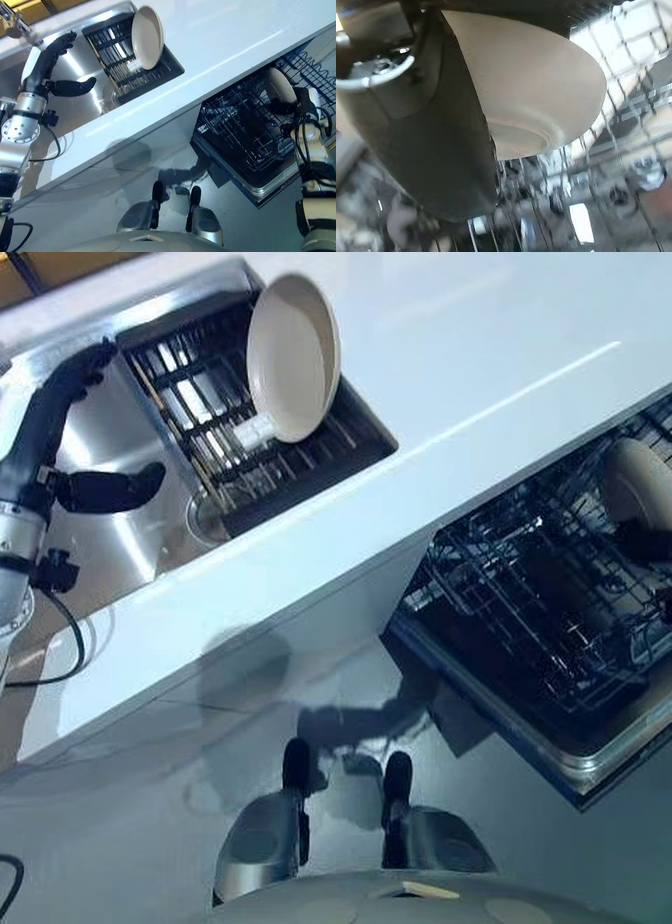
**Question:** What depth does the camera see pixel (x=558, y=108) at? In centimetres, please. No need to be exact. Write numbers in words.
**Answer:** ten centimetres

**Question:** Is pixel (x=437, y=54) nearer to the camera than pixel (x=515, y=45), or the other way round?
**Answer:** pixel (x=437, y=54)

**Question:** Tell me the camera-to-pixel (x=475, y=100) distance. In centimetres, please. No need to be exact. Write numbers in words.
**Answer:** seven centimetres

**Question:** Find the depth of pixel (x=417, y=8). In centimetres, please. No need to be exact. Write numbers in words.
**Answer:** five centimetres

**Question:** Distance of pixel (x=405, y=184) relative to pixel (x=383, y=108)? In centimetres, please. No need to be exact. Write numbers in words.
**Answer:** three centimetres

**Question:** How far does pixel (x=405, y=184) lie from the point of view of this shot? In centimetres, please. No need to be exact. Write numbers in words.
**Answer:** seven centimetres

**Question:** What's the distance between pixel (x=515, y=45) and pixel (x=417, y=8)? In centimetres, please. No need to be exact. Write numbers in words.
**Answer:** four centimetres

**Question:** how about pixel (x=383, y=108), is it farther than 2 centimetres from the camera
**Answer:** yep

